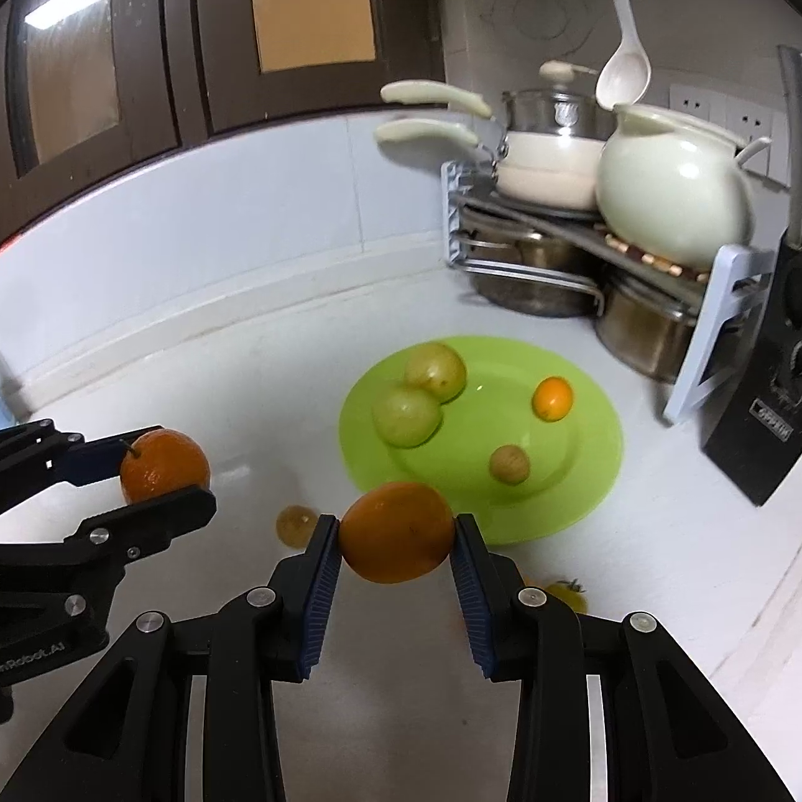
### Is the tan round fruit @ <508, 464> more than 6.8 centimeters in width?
no

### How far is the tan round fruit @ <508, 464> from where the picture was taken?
24.4 centimeters from the camera.

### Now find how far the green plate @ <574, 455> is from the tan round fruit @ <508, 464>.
approx 5.9 centimeters

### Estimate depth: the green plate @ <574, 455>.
Roughly 26.0 centimeters.

